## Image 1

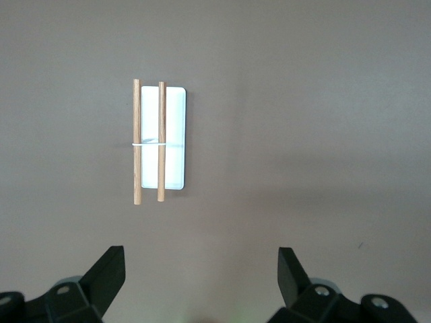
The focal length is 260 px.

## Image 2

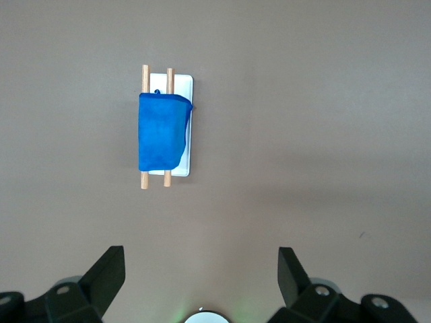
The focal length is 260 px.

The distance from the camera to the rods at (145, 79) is 48.9 centimetres.
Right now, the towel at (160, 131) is 38.5 centimetres from the gripper tips.
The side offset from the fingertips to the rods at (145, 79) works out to 12.5 centimetres left.
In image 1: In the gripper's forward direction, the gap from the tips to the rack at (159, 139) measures 36.8 centimetres.
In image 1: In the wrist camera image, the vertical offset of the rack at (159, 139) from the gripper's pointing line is 8.0 centimetres up.
